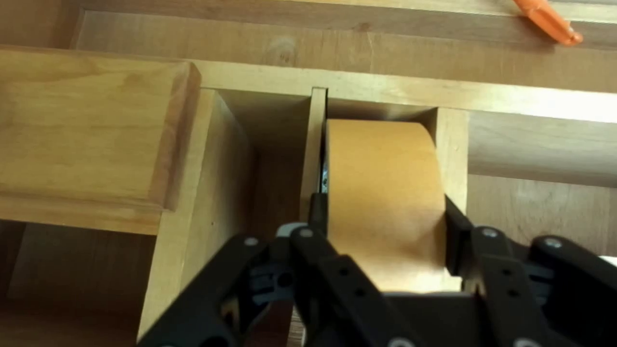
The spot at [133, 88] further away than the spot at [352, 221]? Yes.
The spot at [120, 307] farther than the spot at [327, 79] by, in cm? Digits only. 11.0
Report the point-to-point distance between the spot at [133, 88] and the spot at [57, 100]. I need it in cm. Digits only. 4.0
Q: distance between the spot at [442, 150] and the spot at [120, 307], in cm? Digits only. 30.0
